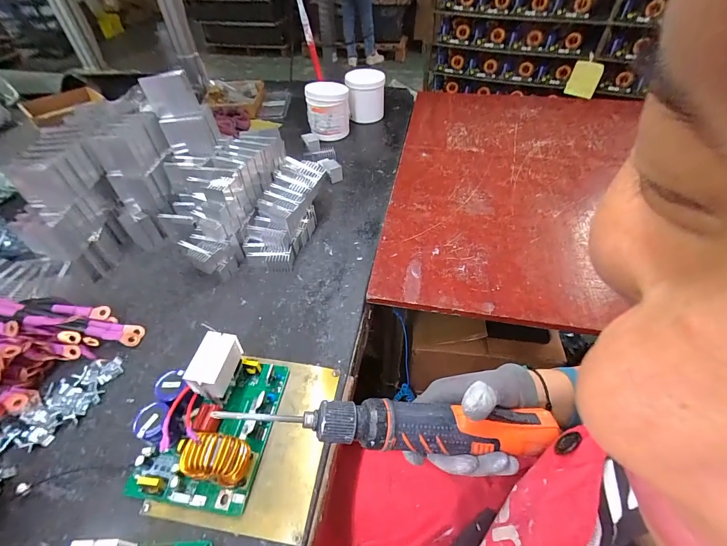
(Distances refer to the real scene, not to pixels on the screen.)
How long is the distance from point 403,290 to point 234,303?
0.794 ft

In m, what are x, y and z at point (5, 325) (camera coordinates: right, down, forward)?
(-0.407, 0.060, 0.390)

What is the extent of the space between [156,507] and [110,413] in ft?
0.417

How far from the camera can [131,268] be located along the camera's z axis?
1.800ft

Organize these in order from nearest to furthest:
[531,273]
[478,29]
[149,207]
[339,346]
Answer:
1. [339,346]
2. [531,273]
3. [149,207]
4. [478,29]

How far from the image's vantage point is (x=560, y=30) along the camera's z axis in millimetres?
1254

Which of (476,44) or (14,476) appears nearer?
(14,476)

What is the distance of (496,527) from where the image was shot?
29.8 cm

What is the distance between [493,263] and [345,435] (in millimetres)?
355

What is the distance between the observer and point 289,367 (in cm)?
41.8

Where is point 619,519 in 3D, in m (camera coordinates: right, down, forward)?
(0.159, 0.153, 0.213)

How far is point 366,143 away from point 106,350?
64.2cm

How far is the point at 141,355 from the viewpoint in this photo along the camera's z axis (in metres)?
0.438

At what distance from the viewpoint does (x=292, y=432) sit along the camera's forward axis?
36.5cm

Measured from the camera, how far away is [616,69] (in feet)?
4.054

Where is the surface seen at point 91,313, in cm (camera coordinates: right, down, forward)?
(-35.4, 5.3, 44.7)

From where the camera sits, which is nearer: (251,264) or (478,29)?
(251,264)

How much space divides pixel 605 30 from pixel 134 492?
67.86 inches

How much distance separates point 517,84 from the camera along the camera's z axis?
140.7 centimetres

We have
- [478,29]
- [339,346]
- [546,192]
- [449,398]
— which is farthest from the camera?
[478,29]

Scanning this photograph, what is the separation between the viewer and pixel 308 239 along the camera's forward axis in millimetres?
569

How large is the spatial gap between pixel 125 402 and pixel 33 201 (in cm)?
32.0
